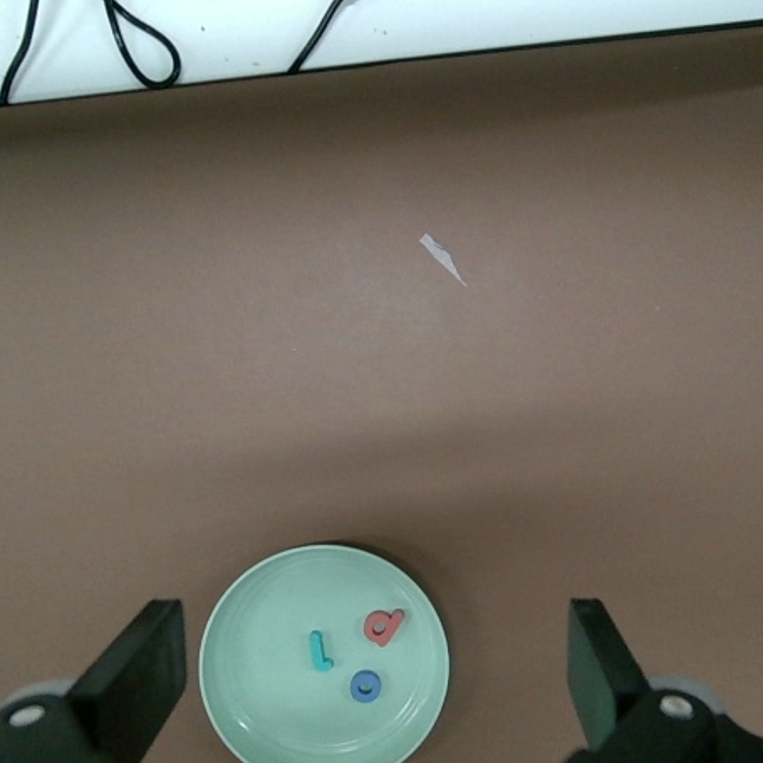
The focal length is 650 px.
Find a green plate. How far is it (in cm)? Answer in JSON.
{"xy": [282, 700], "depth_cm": 52.9}
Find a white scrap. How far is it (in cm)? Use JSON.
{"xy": [426, 242], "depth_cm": 53.9}
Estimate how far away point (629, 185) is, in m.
0.544
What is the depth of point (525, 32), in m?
0.541
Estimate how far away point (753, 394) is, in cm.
54.8
